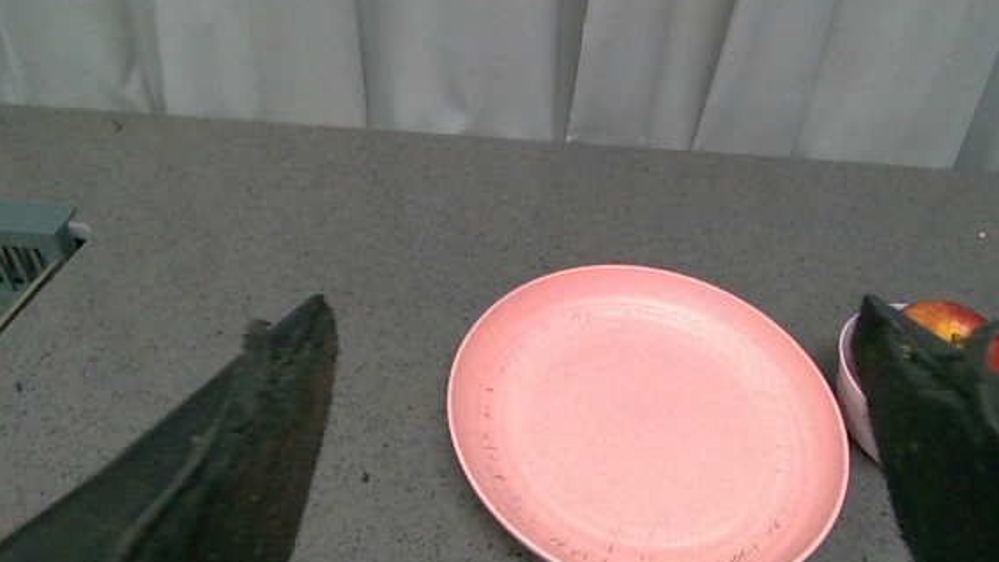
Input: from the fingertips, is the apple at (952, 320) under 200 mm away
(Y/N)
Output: N
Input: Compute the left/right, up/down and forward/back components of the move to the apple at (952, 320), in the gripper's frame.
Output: 239 mm to the right / 200 mm down / 232 mm forward
